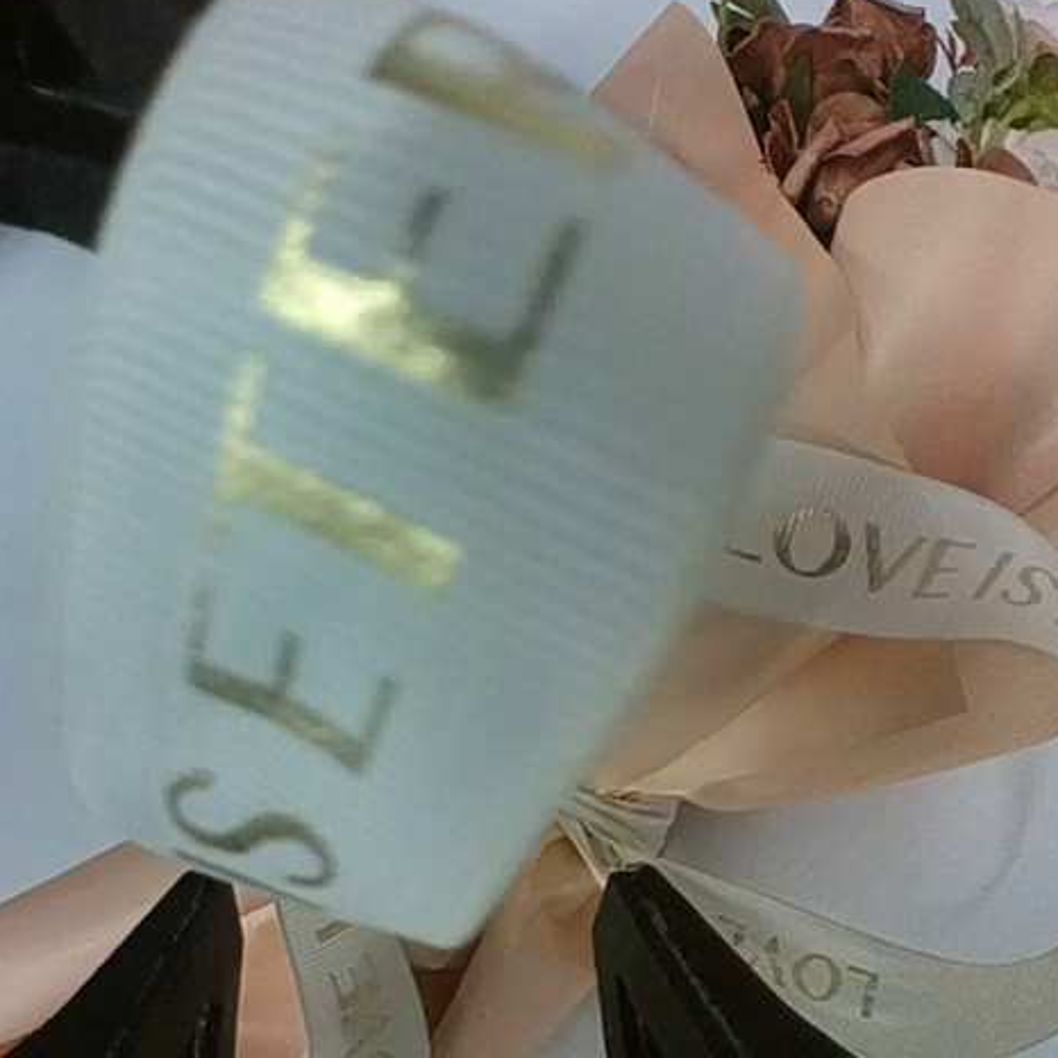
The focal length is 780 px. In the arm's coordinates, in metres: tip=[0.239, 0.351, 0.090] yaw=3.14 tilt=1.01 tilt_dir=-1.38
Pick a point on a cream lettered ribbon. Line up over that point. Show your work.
Cream lettered ribbon: at (888, 1000)
Going straight down, the gripper lands at: (487, 907)
Gap right in the picture ~ 0.071 m
Gap up in the picture ~ -0.027 m
Picture right, in the arm's axes = (cos(yaw), sin(yaw)) = (cos(3.14), sin(3.14)) = (-1.000, 0.002)
Picture up, in the arm's axes = (-sin(yaw), cos(yaw)) = (-0.002, -1.000)
Move = gap right * picture right + gap up * picture up = 0.071 * (-1.000, 0.002) + (-0.027) * (-0.002, -1.000) = (-0.071, 0.027) m
Target = tip + move = (0.239, 0.351) + (-0.071, 0.027) = (0.168, 0.378) m
Distance to move = sqrt((-0.071)**2 + 0.027**2) = 0.076 m
Lined up to begin with (within 0.02 m)? 0.076 >= 0.02, so no
